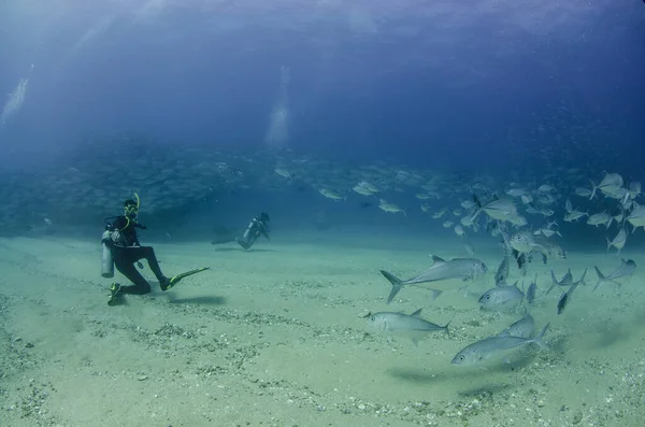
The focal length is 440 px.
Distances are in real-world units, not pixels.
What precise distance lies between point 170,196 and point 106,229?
43.7 feet

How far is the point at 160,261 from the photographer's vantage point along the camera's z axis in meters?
12.7

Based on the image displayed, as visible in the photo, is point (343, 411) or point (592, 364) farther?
point (592, 364)

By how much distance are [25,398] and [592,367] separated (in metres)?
6.42

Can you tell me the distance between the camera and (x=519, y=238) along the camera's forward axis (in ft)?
24.1

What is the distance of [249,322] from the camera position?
7.15 m

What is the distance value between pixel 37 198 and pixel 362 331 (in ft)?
70.4

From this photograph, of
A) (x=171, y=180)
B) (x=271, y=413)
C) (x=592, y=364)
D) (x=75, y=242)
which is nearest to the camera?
(x=271, y=413)

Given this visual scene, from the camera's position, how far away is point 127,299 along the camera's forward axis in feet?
26.8

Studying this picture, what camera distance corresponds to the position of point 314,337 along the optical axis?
6.59m

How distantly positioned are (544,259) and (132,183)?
18.0 metres

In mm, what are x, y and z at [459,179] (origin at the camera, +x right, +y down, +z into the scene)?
(7338, -1842, 23406)

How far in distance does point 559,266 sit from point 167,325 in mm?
12592

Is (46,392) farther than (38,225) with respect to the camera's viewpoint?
No

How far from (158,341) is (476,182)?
20.0m

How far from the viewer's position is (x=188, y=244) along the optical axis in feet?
62.1

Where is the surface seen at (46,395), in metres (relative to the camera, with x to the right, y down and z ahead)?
(-2.93, 1.93, 4.65)

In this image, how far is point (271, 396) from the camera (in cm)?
466

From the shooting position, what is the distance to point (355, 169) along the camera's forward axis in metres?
25.7

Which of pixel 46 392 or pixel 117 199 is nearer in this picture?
pixel 46 392

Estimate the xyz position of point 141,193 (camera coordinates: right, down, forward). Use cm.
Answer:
(-871, -98, 2103)

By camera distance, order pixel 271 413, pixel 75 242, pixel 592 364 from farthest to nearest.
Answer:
pixel 75 242 > pixel 592 364 > pixel 271 413

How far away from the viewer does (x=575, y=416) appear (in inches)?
165
